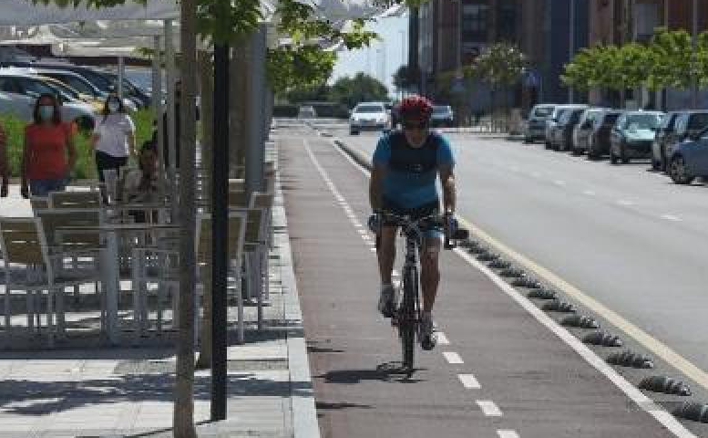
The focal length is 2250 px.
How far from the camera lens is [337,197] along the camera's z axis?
40535mm

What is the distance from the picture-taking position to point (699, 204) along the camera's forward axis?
3809cm

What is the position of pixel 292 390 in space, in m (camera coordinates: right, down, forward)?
(-0.33, 0.92, 12.09)

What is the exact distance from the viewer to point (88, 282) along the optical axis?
15.5m

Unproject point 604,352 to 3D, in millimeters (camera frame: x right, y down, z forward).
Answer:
(1659, 884, 14860)

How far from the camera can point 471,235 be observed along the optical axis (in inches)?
1123

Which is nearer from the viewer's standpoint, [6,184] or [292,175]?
[6,184]

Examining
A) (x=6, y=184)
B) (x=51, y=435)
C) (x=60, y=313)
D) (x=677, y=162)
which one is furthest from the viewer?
(x=677, y=162)

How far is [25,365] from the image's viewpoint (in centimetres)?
1356

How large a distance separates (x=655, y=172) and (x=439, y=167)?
42.4m

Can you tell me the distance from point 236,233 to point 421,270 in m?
1.50

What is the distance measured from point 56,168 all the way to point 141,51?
25.4ft

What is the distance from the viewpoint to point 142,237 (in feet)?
58.5

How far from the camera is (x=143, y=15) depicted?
1575cm

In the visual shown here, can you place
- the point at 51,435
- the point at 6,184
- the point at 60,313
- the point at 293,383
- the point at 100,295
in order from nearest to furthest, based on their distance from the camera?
the point at 51,435 < the point at 293,383 < the point at 60,313 < the point at 100,295 < the point at 6,184

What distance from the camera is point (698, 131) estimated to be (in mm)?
50434

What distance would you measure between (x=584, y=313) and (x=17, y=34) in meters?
6.39

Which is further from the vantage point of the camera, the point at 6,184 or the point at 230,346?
the point at 6,184

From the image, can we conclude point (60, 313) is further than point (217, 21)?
Yes

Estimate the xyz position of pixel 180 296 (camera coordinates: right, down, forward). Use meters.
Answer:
(-0.82, 0.37, 10.72)

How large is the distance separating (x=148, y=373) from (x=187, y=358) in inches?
108

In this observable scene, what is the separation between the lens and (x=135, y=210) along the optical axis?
2005 centimetres

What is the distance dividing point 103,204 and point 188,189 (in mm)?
8013
